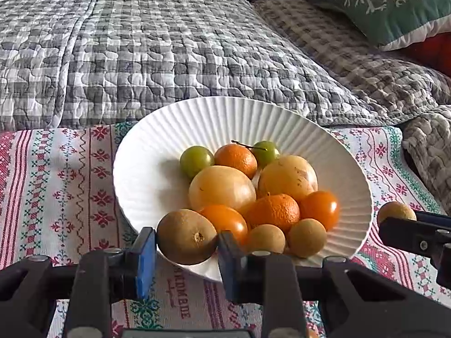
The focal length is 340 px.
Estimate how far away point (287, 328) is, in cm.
6.3
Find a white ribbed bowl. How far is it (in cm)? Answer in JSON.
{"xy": [242, 119], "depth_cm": 34.0}
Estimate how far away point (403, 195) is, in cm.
31.6
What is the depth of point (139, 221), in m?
0.23
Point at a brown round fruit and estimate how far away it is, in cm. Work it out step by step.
Pixel: (188, 237)
Endpoints: (187, 209), (187, 264)
Size in the image = 264 - 209 = 55 px
Actual size ~ 2.5 cm
Depth = focal length * actual size / size in the image = 340 * 2.5 / 55 = 15.5 cm
